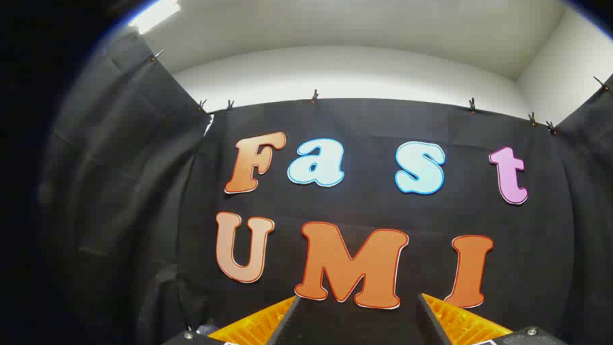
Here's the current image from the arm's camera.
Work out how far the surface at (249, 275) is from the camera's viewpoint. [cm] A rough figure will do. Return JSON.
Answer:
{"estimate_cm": 82}
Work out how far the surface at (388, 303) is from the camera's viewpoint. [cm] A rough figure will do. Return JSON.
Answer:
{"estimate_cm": 58}
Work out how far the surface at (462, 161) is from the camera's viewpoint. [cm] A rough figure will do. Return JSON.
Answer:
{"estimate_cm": 75}
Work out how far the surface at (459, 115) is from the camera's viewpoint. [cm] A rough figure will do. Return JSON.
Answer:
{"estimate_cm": 87}
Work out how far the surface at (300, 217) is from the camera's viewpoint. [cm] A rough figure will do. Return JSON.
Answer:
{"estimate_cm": 86}
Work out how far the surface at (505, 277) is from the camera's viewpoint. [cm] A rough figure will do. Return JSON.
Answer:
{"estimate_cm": 47}
